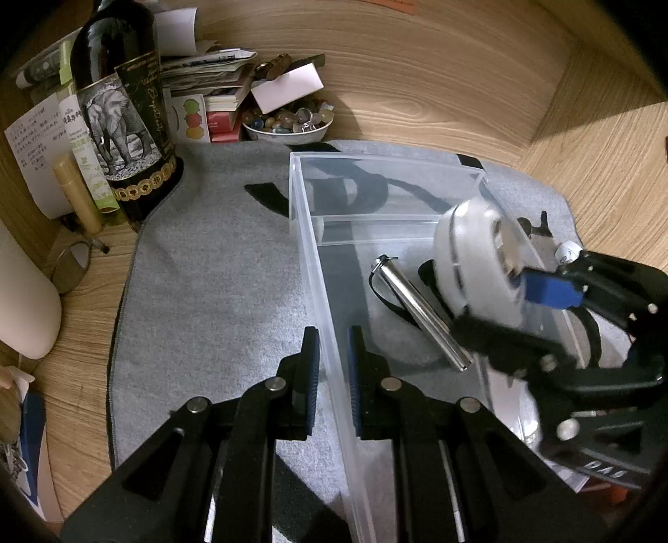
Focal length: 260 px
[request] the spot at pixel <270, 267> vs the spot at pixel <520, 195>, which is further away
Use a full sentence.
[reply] Between the spot at pixel <270, 267> and the spot at pixel <520, 195>, the greater distance from the camera belongs to the spot at pixel <520, 195>.
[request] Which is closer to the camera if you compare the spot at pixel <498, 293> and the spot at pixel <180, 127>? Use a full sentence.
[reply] Comparing how far the spot at pixel <498, 293> and the spot at pixel <180, 127> are from the camera, the nearer is the spot at pixel <498, 293>.
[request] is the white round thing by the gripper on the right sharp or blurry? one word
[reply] blurry
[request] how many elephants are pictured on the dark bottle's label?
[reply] just one
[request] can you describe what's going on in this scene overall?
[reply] a clear plastic bin sits on a grey cloth with black marks, inside a wood-grain surround, and a shiny metal tube is lying in it. black gripper parts reach in from the bottom and the right, with a white round object near the right one. along the back left there's a dark bottle, some stacked papers and a bowl of small round things.
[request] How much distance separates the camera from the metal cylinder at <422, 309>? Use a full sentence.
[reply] In this image, the depth of the metal cylinder at <422, 309> is roughly 16.7cm.
